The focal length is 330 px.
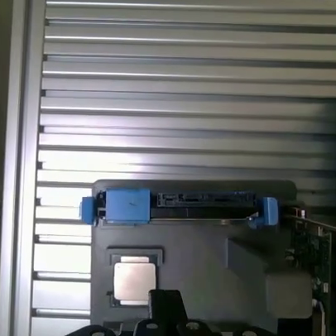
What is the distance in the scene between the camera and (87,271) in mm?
339

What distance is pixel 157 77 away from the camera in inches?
14.09

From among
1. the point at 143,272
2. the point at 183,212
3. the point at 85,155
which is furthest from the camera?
the point at 85,155

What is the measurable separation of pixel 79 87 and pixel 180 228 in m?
0.187

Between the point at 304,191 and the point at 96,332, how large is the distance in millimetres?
310

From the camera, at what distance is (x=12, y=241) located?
335 millimetres

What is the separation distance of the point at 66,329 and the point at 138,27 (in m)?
0.337

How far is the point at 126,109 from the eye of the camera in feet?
1.159

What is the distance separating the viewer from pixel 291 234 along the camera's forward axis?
0.319 metres

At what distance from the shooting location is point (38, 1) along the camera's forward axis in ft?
1.169

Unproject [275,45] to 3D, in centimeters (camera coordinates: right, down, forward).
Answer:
(11.7, -13.4, 36.8)

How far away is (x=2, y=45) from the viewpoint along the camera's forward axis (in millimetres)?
1172

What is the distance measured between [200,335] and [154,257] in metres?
0.231

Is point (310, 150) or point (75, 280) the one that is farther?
point (310, 150)

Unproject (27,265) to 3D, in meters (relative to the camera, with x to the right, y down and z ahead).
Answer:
(-0.150, 0.104, 0.335)

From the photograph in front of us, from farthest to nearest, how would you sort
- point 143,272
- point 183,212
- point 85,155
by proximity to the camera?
point 85,155
point 143,272
point 183,212

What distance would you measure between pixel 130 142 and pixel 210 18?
0.163 m

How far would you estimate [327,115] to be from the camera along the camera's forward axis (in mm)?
367

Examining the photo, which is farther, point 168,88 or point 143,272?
point 168,88

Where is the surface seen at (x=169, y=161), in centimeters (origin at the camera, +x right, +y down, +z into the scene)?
(0.1, -0.7, 35.2)

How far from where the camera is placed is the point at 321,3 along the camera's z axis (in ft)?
1.229

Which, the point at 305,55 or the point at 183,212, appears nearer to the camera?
the point at 183,212

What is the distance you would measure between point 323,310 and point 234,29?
290mm
